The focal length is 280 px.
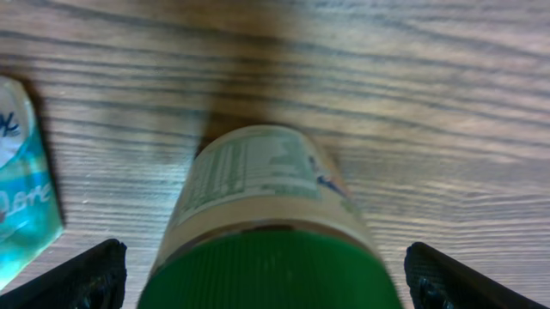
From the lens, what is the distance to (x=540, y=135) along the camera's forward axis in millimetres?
124

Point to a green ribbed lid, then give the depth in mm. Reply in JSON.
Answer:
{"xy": [276, 266], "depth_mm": 45}

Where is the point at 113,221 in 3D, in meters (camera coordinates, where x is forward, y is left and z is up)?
(0.132, 0.076, -0.033)

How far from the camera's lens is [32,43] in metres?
0.094

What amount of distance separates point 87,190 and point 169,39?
0.078 m

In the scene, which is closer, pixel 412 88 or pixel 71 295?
pixel 71 295

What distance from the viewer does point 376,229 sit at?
145 mm

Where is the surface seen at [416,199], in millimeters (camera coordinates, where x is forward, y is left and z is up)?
(137, -71, -23)

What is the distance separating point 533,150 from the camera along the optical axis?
0.418 ft

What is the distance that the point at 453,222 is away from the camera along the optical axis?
146mm

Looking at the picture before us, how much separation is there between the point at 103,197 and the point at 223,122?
0.221 feet

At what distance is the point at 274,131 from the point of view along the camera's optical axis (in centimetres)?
10.6

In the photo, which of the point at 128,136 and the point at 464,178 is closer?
the point at 128,136

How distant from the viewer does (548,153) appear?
129 mm

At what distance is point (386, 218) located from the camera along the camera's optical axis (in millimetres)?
141

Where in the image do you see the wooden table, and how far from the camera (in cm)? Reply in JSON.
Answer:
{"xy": [412, 102], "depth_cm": 11.3}

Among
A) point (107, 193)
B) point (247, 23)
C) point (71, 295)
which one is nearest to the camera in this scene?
point (71, 295)

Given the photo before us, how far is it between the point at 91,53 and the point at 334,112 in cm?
9.2

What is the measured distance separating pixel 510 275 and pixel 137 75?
0.761 feet
